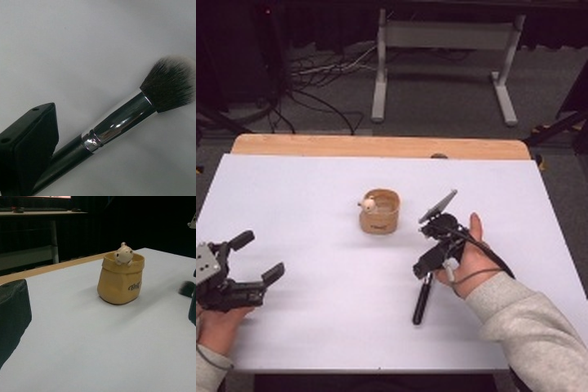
Taking the makeup brush at (125, 117) as the reference, pixel (67, 114) is farther away by 1 inch.
Between pixel (96, 142) and pixel (17, 105), the lens is nearest to pixel (96, 142).
Between pixel (123, 46) and pixel (53, 109), the one that comes first in depth is pixel (53, 109).
The distance of the makeup brush at (125, 117) from pixel (123, 46) is about 2 inches.
The segment joining pixel (53, 109) and pixel (146, 133) has a length of 3 inches.
Pixel (143, 139) and pixel (17, 105) sit about 4 inches from each other.
